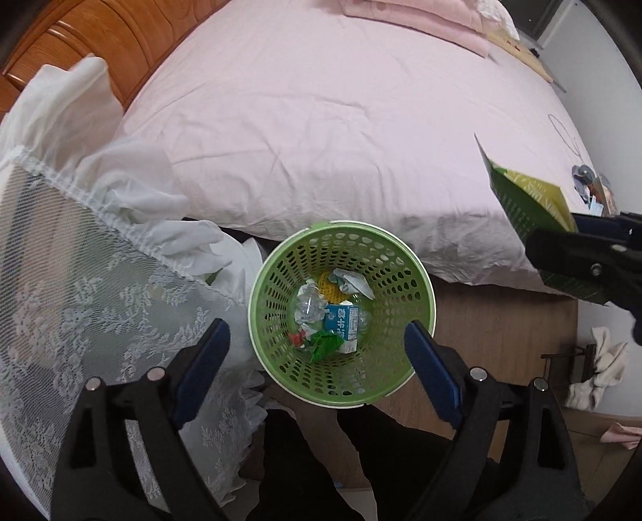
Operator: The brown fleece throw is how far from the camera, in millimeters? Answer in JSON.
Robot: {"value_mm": null}
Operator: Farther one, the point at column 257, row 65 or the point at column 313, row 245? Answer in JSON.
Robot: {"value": "point at column 257, row 65"}
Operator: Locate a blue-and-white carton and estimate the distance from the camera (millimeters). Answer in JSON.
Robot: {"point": [341, 322], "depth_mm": 520}
